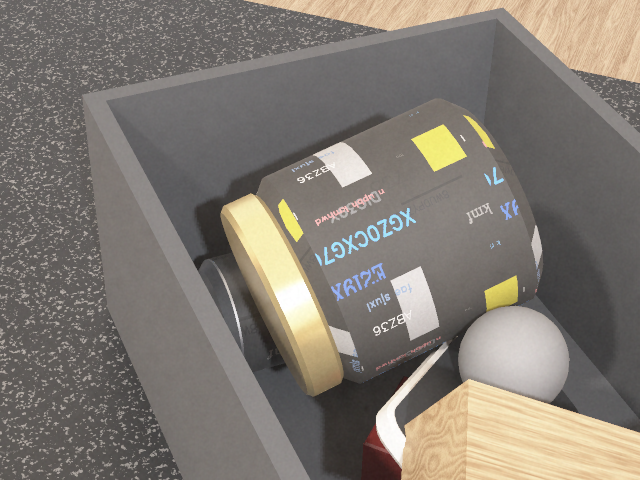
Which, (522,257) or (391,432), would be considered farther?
(522,257)

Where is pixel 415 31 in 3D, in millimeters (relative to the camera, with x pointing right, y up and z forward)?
(43, 94, 561)

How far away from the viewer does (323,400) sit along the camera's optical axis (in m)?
0.545

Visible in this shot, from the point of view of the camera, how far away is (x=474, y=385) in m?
0.376

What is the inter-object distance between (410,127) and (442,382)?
9.3 cm

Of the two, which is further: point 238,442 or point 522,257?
point 522,257

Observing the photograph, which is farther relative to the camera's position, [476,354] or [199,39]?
[199,39]

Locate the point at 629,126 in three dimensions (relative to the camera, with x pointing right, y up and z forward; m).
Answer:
(0.125, 0.046, 0.506)

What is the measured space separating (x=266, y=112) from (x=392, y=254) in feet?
0.461

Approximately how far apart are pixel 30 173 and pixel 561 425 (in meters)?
0.381

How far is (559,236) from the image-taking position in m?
0.566

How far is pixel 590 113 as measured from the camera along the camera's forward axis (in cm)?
51.8

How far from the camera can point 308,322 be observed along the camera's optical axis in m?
0.433

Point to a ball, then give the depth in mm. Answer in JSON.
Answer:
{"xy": [515, 353], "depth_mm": 435}

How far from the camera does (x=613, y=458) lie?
0.387m

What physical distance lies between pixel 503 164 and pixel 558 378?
3.08 inches

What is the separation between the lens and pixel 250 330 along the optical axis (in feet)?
1.715

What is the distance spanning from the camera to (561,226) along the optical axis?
0.562 m
